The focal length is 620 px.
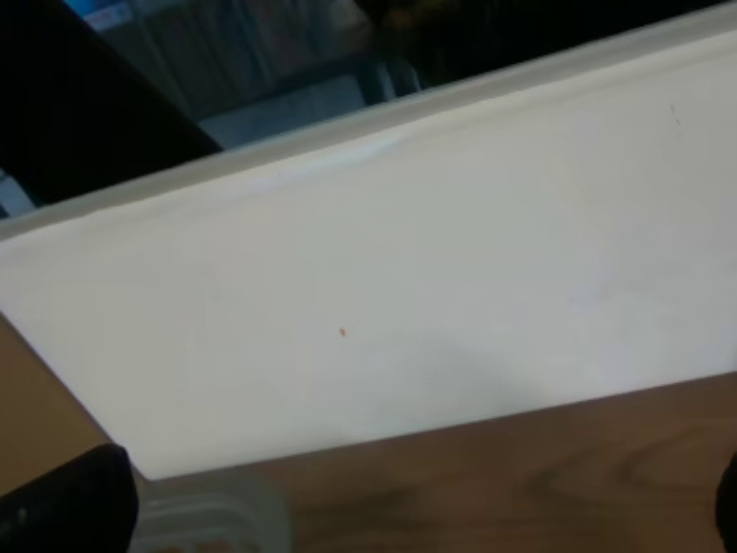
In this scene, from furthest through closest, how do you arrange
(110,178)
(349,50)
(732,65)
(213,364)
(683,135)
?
(213,364), (110,178), (349,50), (683,135), (732,65)

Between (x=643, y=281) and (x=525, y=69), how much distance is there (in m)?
0.237

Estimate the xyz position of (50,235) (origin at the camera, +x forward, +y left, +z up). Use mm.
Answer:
(648, 320, 42)

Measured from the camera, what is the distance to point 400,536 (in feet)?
2.085

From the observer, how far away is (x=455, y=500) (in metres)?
0.645

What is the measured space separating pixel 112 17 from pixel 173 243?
0.214 metres

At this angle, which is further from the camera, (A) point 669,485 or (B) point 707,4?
(A) point 669,485

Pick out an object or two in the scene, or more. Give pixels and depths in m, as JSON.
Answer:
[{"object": "grey perforated basket", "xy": [199, 536], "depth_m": 0.406}]

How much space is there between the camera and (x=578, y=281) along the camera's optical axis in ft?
1.956

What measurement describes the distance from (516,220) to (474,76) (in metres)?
0.138

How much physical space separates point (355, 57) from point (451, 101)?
9.9 cm

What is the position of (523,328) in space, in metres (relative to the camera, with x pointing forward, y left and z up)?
(0.637, -0.164, -0.054)

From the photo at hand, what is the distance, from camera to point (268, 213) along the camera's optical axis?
1.968ft

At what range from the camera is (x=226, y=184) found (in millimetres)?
590

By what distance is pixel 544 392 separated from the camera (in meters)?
0.683

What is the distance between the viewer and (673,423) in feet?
2.026

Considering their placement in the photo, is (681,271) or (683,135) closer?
(683,135)

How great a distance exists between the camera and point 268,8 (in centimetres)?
54.4
